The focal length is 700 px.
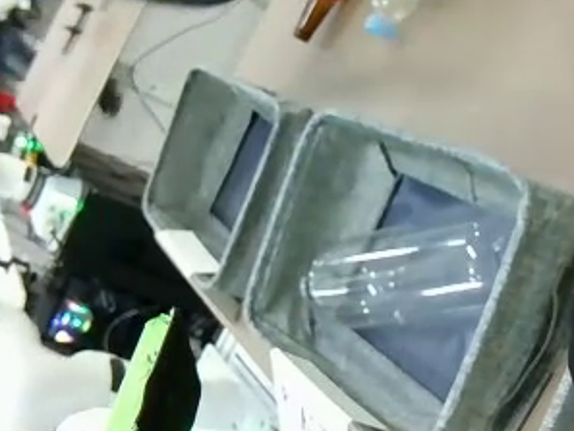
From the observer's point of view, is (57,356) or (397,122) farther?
(57,356)

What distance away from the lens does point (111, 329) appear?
2578mm

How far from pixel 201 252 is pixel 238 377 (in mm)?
277

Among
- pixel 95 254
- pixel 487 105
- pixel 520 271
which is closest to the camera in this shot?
pixel 520 271

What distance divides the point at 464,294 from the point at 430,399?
3.61 inches

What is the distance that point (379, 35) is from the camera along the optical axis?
78.2 centimetres

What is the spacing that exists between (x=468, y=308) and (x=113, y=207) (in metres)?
1.55

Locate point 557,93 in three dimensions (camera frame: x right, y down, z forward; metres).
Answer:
(0.232, -0.103, 0.568)

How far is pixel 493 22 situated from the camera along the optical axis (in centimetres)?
66.3

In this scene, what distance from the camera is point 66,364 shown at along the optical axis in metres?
0.90

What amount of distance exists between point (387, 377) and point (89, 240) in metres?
1.47

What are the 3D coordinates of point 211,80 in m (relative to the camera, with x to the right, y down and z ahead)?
(-0.102, -0.178, 0.921)

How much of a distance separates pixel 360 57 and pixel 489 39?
8.20 inches

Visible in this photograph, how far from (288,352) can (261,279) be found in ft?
0.26

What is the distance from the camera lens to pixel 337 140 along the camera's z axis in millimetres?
666

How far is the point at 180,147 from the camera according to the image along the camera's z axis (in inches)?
37.78

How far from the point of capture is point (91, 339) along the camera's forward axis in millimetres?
2676

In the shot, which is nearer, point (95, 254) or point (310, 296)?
point (310, 296)

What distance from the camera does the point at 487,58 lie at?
0.66 m

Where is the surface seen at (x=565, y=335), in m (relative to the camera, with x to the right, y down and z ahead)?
(0.198, 0.089, 0.476)

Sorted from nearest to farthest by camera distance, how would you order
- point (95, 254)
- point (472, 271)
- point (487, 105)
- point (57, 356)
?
1. point (472, 271)
2. point (487, 105)
3. point (57, 356)
4. point (95, 254)

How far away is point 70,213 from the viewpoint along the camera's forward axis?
75.21 inches

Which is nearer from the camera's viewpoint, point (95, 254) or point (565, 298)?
point (565, 298)
